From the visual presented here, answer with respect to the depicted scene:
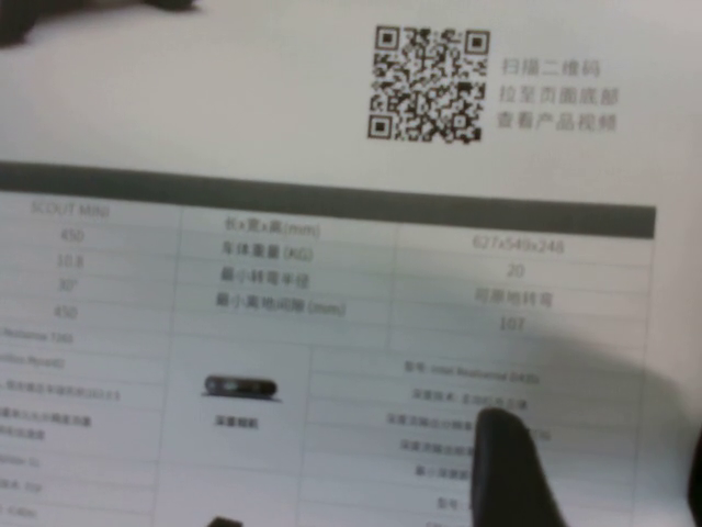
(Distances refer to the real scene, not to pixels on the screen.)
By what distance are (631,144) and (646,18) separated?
0.024m

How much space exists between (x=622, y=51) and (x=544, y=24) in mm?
16

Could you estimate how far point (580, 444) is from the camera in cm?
12.9

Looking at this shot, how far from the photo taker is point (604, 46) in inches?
5.08

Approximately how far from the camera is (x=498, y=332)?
0.130m

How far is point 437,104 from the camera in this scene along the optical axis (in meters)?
0.133

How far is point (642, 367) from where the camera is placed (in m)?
0.128

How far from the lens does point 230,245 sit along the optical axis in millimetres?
135

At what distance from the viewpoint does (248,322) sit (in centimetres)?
13.5

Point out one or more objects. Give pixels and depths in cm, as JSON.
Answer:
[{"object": "table page", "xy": [330, 276], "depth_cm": 13.4}]

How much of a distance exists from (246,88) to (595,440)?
98 mm

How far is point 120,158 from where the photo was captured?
5.44 inches

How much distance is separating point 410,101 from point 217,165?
41 millimetres

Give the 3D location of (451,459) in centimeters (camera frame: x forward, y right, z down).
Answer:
(13.1, 2.0, 3.6)

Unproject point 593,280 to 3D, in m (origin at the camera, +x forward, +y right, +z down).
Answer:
(0.129, 0.047, 0.000)
